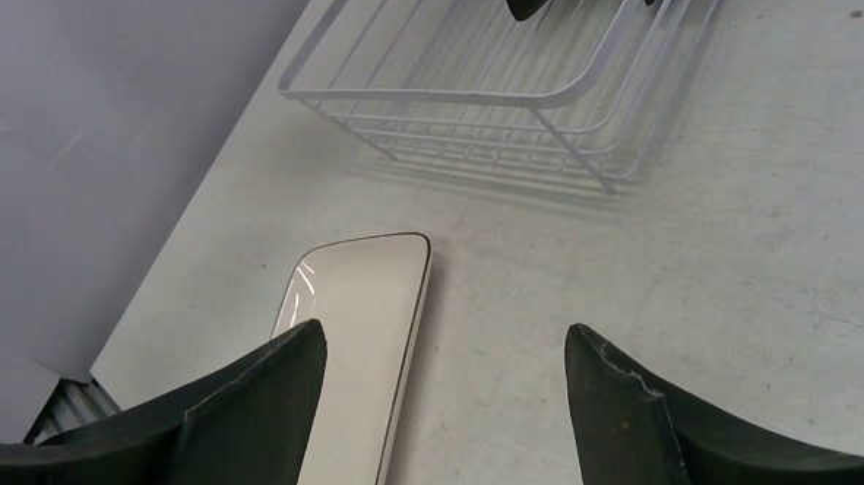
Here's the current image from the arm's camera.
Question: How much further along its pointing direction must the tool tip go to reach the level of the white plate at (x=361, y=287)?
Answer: 8.0 inches

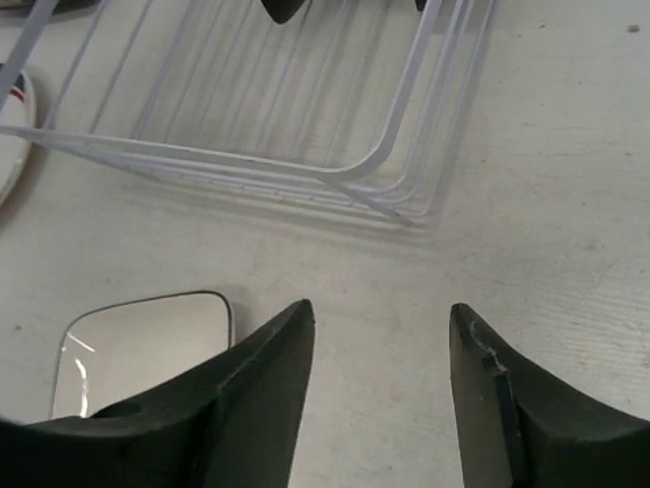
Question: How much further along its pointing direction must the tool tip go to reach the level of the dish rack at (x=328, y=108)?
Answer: 9.8 inches

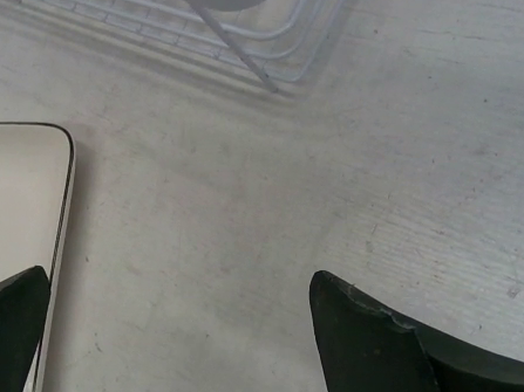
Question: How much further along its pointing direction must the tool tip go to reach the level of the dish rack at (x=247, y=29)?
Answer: 7.4 inches

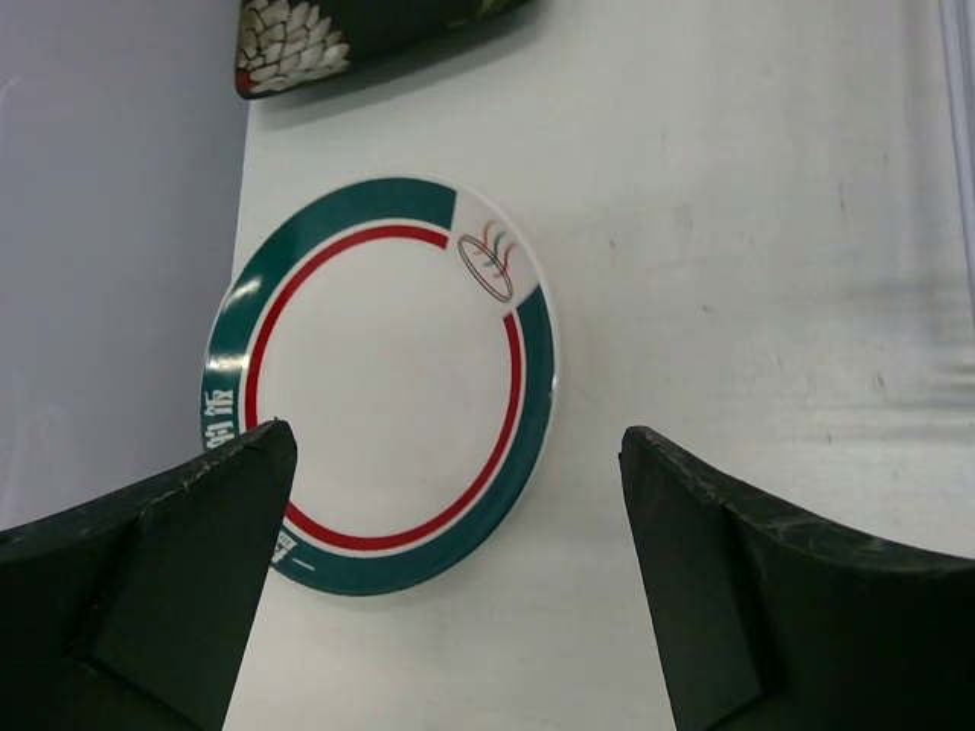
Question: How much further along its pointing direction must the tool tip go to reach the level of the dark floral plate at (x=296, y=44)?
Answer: 11.3 inches

